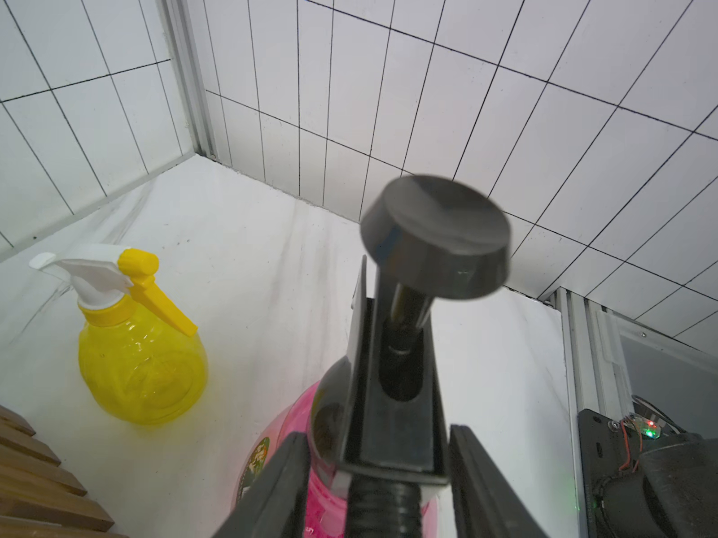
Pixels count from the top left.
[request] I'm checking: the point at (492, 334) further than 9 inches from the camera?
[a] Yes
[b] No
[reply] [a] Yes
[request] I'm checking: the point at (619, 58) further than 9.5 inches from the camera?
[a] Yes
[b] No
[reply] [a] Yes
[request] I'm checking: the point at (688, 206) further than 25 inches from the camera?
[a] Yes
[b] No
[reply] [b] No
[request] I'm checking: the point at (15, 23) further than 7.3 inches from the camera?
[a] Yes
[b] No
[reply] [a] Yes
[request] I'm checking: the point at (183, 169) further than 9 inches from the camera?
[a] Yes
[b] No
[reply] [a] Yes
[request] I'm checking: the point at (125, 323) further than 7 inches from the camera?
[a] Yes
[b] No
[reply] [a] Yes
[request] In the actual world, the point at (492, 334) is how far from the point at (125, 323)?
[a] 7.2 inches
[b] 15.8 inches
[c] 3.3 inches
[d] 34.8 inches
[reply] [b] 15.8 inches
